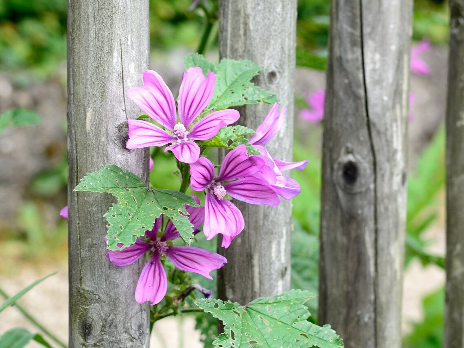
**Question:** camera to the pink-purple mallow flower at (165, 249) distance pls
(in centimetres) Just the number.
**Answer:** 36.5

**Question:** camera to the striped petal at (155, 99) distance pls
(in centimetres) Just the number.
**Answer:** 34.6

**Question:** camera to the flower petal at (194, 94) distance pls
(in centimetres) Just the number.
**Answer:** 35.1

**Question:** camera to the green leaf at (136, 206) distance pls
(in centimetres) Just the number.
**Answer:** 33.2

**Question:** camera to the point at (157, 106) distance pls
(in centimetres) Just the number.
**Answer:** 34.7

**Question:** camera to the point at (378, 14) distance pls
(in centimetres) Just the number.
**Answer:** 48.2

